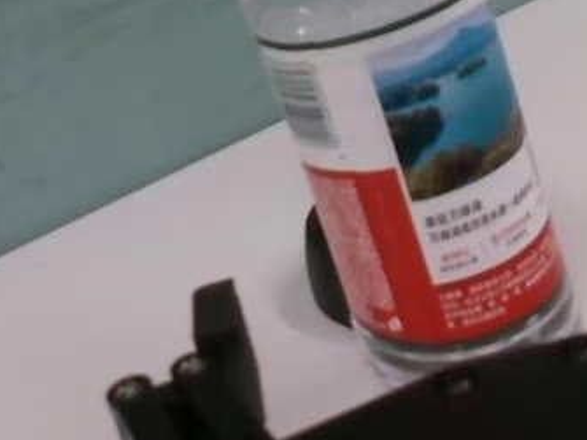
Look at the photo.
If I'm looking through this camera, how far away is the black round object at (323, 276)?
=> Around 38.0 centimetres.
